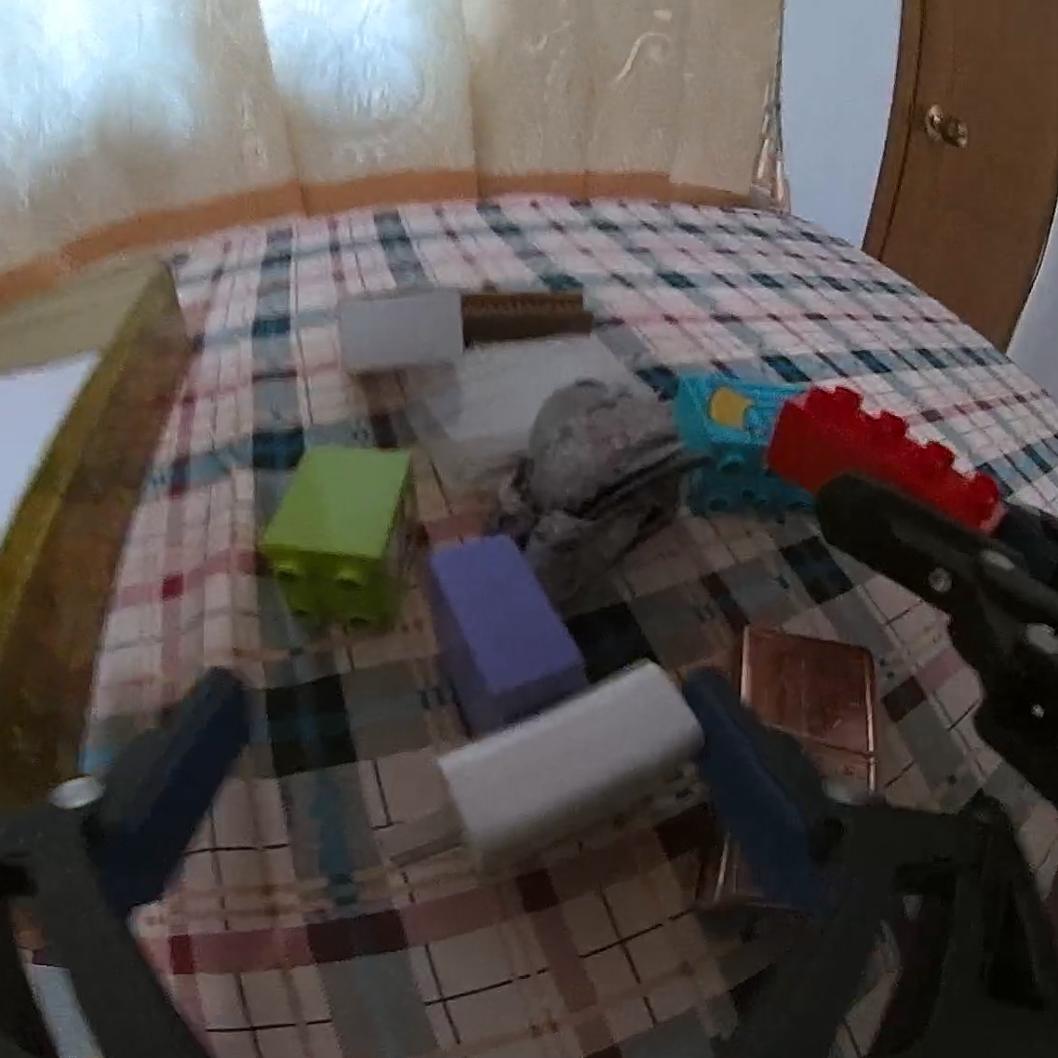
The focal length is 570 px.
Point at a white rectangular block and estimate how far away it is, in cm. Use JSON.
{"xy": [387, 331], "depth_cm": 17.5}
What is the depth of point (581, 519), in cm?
13.5
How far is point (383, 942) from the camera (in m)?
0.096
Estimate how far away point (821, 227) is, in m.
0.480
